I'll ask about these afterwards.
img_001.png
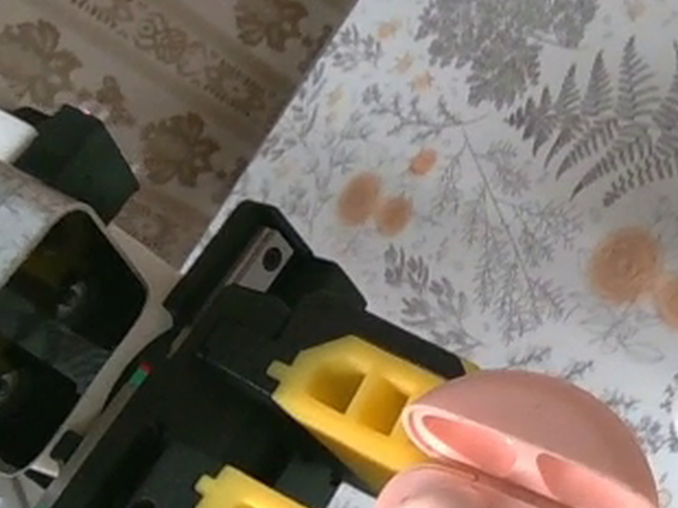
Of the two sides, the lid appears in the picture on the right.
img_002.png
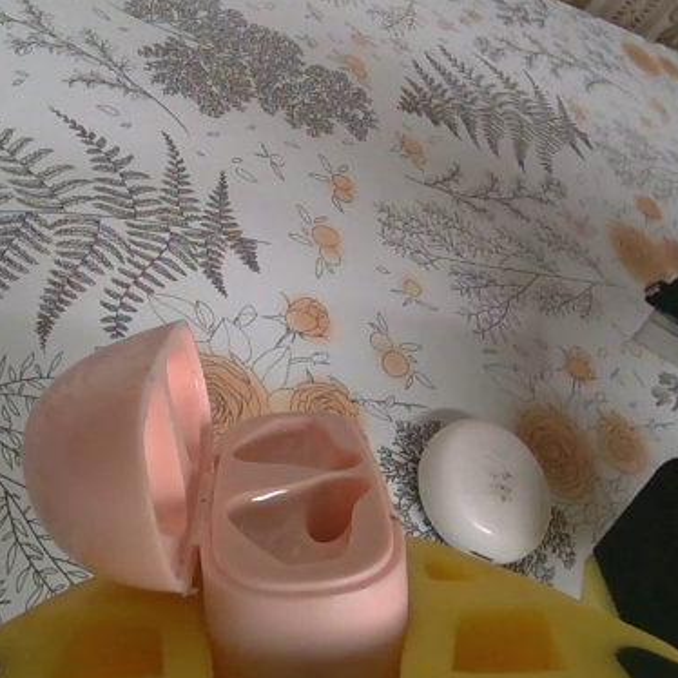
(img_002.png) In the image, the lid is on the left.
